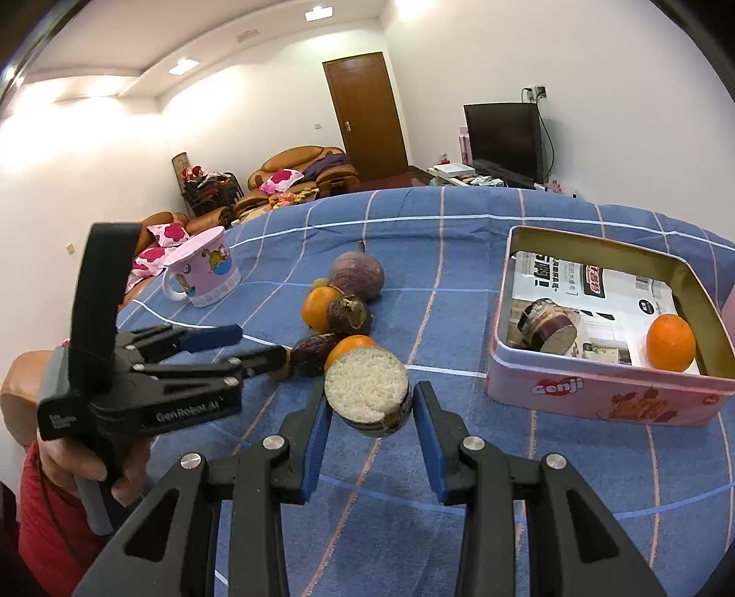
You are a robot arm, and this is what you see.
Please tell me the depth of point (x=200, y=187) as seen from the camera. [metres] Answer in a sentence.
From where the picture was taken, point (x=200, y=187) is about 3.159 metres away.
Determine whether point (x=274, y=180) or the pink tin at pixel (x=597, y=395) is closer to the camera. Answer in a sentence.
Weighing point (x=274, y=180) against the pink tin at pixel (x=597, y=395) for camera distance, the nearer is the pink tin at pixel (x=597, y=395).
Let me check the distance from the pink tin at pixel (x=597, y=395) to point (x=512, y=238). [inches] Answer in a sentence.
Between the pink tin at pixel (x=597, y=395) and point (x=512, y=238), the distance is 6.1 inches.
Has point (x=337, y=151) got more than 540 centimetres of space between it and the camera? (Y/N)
N
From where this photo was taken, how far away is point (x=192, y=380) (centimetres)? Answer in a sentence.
Point (x=192, y=380) sits 12.7 centimetres from the camera.
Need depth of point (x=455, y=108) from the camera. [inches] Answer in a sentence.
The distance between the lens and point (x=455, y=108) is 78.1 inches.
